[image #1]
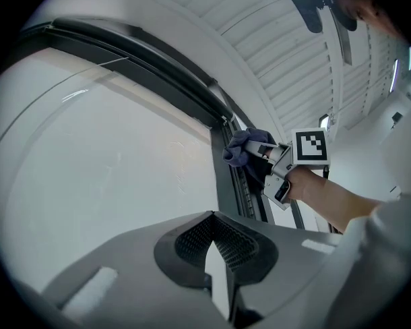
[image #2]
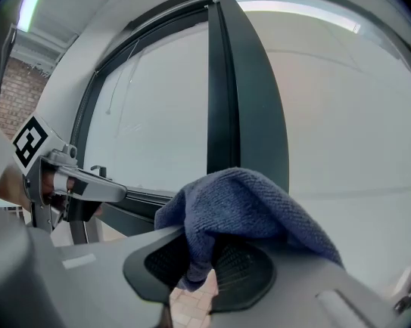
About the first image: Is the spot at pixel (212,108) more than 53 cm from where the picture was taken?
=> nope
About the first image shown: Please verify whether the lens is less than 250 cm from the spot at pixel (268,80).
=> yep
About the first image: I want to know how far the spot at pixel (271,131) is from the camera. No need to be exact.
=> The spot at pixel (271,131) has a depth from the camera of 159 cm.
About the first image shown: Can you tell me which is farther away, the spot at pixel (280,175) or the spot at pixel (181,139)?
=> Of the spot at pixel (280,175) and the spot at pixel (181,139), the one sitting further away is the spot at pixel (181,139).
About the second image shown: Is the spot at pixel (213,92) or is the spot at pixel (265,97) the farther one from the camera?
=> Given the spot at pixel (213,92) and the spot at pixel (265,97), the farther one from the lens is the spot at pixel (213,92).
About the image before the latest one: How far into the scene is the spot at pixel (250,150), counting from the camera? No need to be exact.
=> The camera sees the spot at pixel (250,150) at a depth of 22 cm.
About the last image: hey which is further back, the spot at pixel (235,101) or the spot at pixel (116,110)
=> For the spot at pixel (235,101) versus the spot at pixel (116,110), the deeper object is the spot at pixel (116,110).
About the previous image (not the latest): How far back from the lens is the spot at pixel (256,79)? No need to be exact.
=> Relative to the camera, the spot at pixel (256,79) sits at a depth of 96 cm.
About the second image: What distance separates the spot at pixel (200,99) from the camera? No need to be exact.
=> Seen from the camera, the spot at pixel (200,99) lies at a depth of 28 cm.
